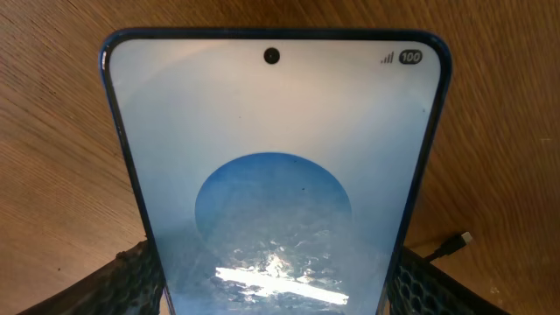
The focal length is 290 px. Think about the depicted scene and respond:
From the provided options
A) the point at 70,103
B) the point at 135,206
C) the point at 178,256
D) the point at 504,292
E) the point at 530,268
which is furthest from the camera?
the point at 504,292

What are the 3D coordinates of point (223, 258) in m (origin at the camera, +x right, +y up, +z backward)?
(-0.018, -0.031, -0.087)

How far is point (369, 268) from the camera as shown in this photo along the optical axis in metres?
0.087

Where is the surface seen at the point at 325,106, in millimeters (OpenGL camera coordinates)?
(10, 12, -64)

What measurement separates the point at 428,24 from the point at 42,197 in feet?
0.852

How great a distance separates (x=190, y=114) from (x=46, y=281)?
0.270 meters

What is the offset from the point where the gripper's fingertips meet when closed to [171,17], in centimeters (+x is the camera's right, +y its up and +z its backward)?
(-5.2, 10.2, -4.2)

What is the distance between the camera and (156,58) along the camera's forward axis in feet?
0.197

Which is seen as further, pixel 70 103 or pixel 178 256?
pixel 70 103

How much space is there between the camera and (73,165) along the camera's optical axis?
0.177 m

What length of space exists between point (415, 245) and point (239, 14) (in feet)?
0.733

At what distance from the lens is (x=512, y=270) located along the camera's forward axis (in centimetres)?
27.3

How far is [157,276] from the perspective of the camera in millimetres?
90

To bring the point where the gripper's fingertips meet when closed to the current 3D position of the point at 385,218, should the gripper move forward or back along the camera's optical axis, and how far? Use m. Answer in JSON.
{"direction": "back", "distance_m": 0.017}

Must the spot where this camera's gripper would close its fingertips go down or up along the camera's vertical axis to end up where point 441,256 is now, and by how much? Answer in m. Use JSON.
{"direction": "down", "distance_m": 0.052}

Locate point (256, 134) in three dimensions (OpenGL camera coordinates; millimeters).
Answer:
(-6, 6, -67)

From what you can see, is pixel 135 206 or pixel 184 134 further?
pixel 135 206

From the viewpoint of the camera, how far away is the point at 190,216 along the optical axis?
0.080m

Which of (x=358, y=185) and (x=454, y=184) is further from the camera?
(x=454, y=184)

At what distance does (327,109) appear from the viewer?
0.064m

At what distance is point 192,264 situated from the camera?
0.291ft

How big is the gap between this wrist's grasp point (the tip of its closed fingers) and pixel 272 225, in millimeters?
21

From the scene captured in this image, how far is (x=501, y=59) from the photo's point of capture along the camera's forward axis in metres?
0.160

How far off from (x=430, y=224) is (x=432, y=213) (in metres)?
0.012

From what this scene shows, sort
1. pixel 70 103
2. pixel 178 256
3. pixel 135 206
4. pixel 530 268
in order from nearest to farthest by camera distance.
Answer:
pixel 178 256 → pixel 70 103 → pixel 135 206 → pixel 530 268

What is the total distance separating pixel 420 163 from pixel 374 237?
0.026 m
